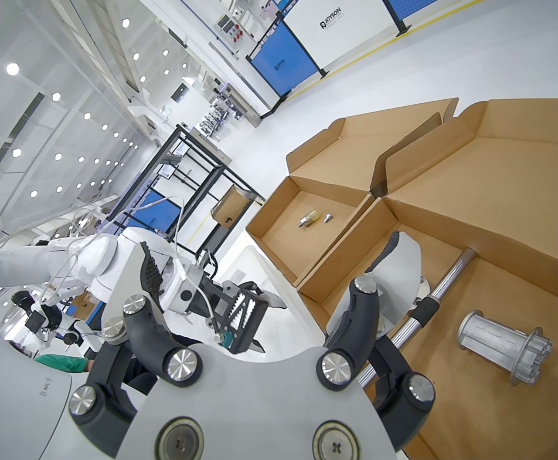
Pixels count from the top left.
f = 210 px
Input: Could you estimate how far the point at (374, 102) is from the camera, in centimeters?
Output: Looks like 184.0 cm.
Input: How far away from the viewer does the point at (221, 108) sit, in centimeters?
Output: Looks like 457.9 cm.
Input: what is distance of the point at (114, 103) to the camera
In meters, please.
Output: It's 4.360 m away.
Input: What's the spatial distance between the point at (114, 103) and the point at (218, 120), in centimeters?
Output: 217.9 cm or so.
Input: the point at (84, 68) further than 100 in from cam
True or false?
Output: true
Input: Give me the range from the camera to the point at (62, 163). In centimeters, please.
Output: Estimated at 396.8 cm.
